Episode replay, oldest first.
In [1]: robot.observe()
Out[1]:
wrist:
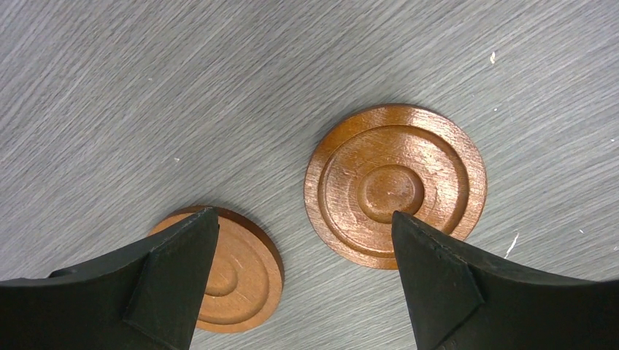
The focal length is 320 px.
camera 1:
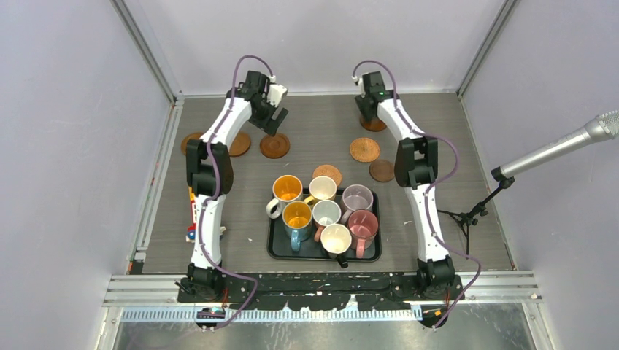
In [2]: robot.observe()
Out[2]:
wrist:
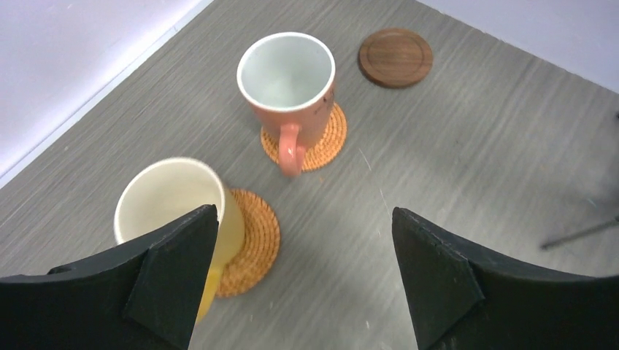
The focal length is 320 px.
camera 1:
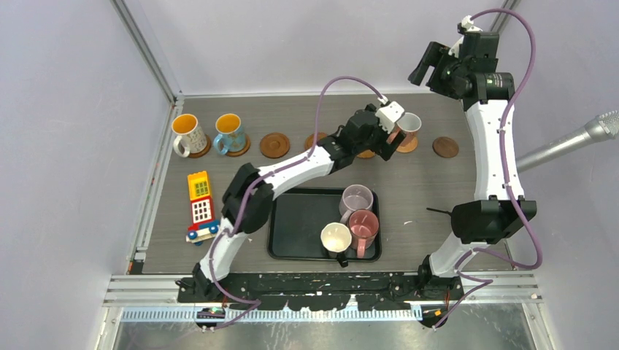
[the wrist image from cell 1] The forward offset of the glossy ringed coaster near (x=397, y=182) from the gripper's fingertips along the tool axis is 4.0 cm.
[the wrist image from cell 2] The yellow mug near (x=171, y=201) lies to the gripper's left.
